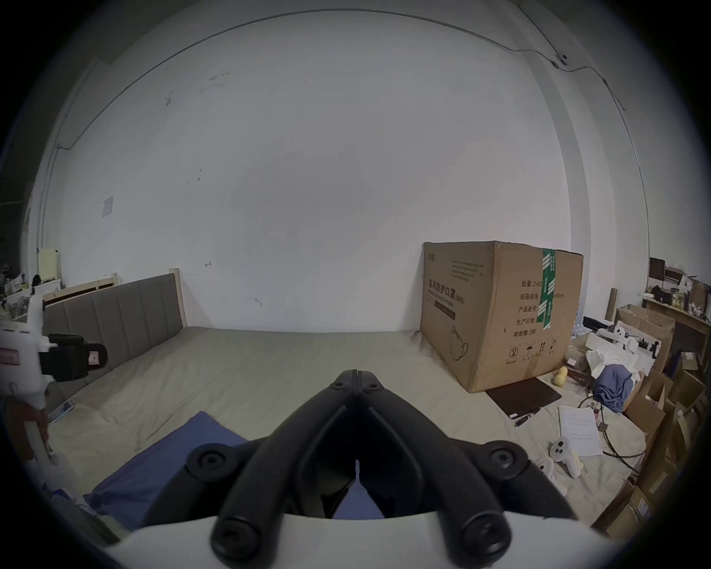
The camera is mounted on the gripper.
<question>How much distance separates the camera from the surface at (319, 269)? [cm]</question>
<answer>approx. 111.3 cm</answer>
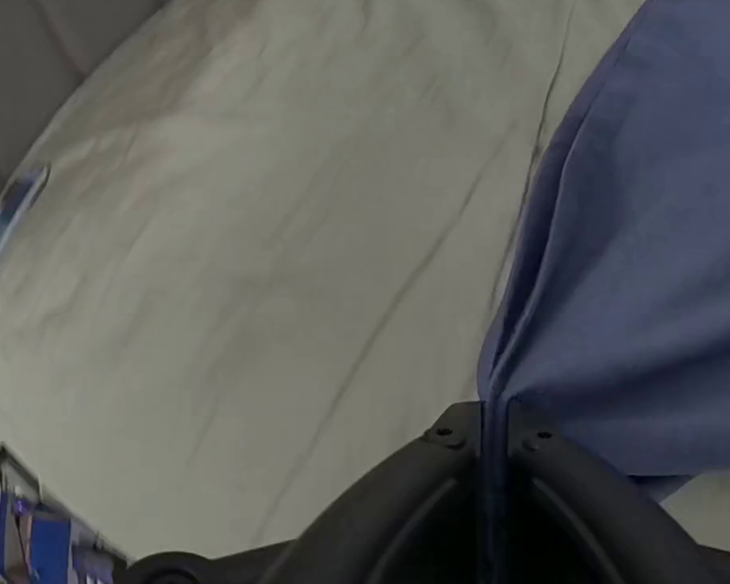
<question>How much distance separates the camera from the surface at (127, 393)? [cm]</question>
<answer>approx. 24.3 cm</answer>
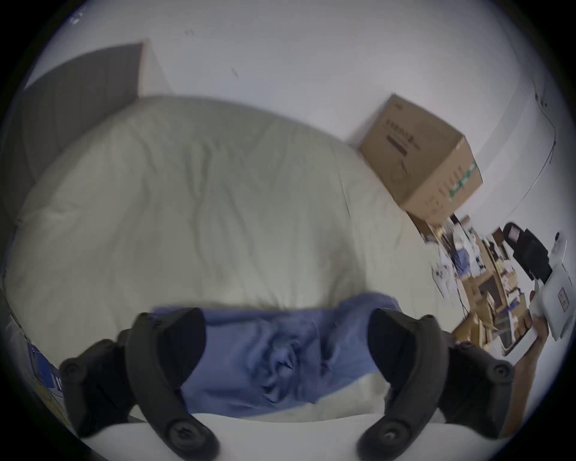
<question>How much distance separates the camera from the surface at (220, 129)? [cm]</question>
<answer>approx. 49.0 cm</answer>
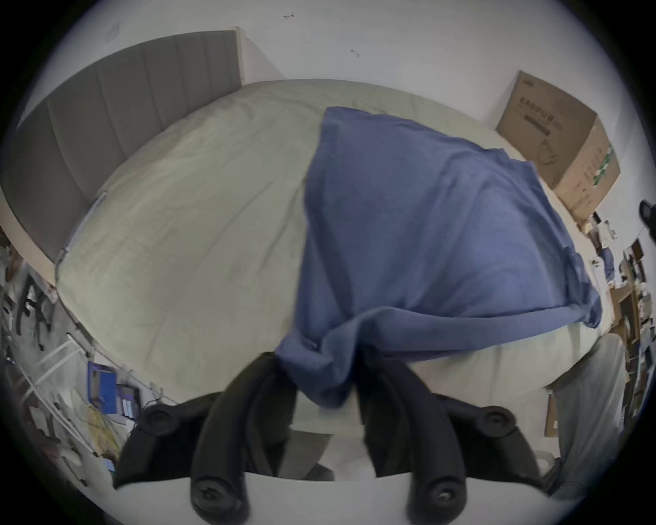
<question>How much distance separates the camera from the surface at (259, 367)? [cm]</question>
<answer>approx. 9.2 cm</answer>
